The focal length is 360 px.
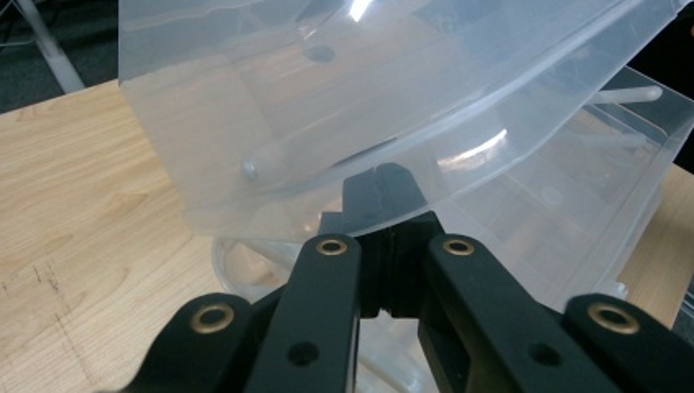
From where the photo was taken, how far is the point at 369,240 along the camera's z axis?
0.298 ft

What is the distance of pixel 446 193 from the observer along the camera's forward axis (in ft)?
0.306

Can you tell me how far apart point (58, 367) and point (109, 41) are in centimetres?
169.2

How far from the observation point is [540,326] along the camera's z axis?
0.182 ft

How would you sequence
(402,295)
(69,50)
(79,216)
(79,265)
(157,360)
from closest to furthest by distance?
(157,360)
(402,295)
(79,265)
(79,216)
(69,50)

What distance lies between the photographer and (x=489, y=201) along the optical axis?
389 mm

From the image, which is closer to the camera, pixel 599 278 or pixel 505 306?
pixel 505 306

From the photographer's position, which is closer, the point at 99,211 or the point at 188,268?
the point at 188,268

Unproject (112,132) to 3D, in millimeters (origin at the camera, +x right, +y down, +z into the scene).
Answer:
(-249, -68, 377)

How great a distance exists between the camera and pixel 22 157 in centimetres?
34.3

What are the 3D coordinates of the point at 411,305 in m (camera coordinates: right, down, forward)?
(0.017, 0.028, 0.091)

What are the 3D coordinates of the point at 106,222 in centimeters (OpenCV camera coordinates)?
(-21.4, 2.3, 31.4)

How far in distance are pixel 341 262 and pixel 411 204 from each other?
0.090ft

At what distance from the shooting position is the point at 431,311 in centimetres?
8.3

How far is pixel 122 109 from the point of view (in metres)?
0.398

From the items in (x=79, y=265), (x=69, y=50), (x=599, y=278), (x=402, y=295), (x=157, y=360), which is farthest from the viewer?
(x=69, y=50)

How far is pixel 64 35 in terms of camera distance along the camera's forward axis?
1494 mm

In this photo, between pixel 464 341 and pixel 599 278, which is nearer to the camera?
pixel 464 341

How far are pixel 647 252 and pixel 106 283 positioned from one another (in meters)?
0.518

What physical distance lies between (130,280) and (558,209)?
42.8cm

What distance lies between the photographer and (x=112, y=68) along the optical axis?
141.5cm

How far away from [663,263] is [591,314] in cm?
42.5

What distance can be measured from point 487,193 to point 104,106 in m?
0.438
